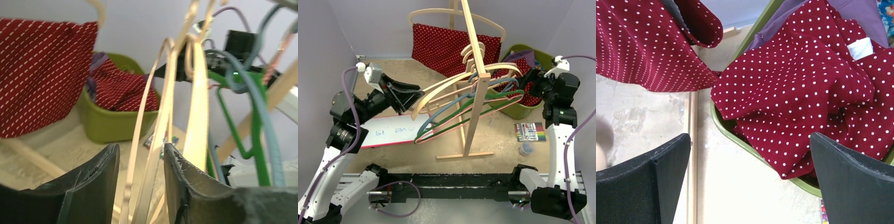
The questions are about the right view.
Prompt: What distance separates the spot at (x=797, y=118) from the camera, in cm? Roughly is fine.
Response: Looks like 24cm.

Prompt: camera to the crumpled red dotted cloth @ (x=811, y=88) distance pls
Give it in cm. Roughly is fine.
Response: Around 22cm.

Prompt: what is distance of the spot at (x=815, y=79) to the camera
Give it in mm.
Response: 222mm.

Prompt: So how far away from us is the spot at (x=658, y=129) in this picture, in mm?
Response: Somewhere near 587mm.

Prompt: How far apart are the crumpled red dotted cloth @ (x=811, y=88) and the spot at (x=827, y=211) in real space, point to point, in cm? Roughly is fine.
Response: That's roughly 14cm.

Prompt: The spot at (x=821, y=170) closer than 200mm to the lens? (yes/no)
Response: yes

